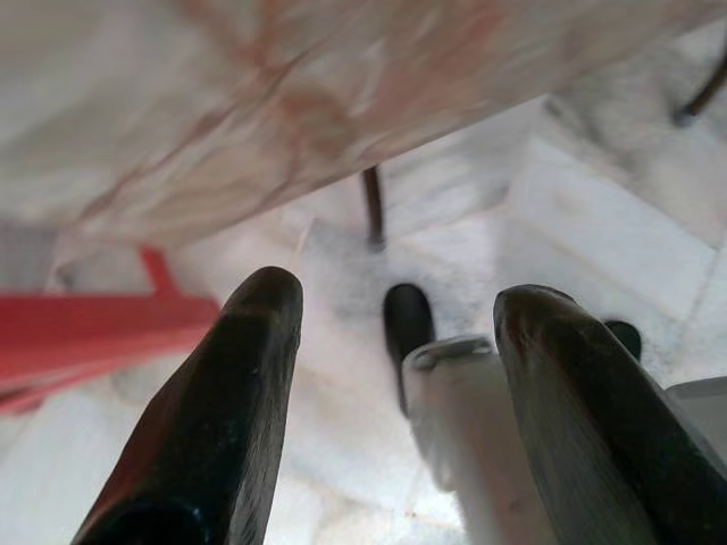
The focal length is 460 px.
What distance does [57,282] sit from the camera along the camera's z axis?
2.245ft

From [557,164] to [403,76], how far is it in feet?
1.638

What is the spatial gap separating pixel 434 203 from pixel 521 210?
4.95 inches

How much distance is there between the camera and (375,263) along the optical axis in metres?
0.668

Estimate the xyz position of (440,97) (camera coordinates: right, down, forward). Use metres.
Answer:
(0.045, -0.108, 0.288)

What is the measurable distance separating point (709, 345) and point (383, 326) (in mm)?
463

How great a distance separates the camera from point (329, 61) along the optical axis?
0.644ft

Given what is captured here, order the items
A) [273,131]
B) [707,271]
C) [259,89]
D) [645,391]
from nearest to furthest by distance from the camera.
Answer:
1. [645,391]
2. [259,89]
3. [273,131]
4. [707,271]

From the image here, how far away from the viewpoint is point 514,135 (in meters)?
0.666

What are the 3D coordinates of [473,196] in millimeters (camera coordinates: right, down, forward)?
(151, -106, 666)

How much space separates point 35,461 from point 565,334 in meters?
0.841

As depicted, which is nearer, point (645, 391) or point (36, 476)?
point (645, 391)

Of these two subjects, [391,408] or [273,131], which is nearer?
[273,131]

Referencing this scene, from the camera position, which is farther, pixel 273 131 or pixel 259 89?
pixel 273 131

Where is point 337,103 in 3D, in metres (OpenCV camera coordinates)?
(-0.015, -0.086, 0.238)

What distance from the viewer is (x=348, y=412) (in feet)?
2.170

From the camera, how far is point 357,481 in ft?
2.157

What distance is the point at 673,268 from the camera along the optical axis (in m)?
0.659

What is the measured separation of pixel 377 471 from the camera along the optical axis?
65.8 cm

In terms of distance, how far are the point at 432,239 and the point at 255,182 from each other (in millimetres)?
403

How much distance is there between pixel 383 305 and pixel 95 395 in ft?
1.445

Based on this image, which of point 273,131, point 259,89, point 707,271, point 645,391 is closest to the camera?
point 645,391

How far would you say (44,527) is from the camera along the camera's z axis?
67.8 centimetres
